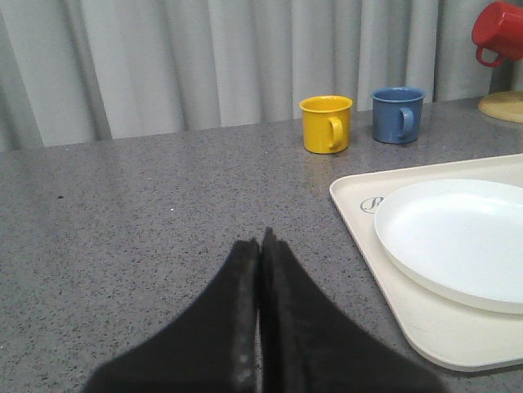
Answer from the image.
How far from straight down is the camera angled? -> 61°
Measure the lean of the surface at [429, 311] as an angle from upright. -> 89°
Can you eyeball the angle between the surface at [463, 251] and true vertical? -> 89°
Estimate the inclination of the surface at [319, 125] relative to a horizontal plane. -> 85°
